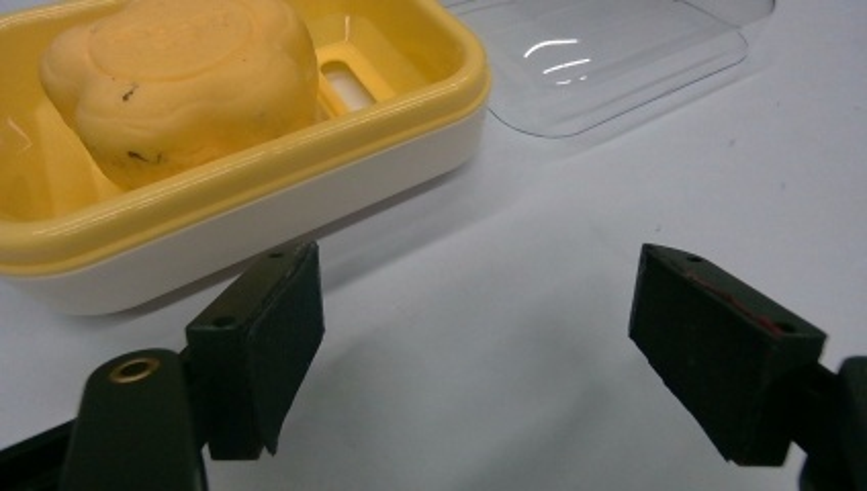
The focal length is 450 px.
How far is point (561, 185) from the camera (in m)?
0.144
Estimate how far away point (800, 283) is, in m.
0.126
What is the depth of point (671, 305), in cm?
8.1
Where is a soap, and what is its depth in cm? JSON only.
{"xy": [178, 78], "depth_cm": 9.6}
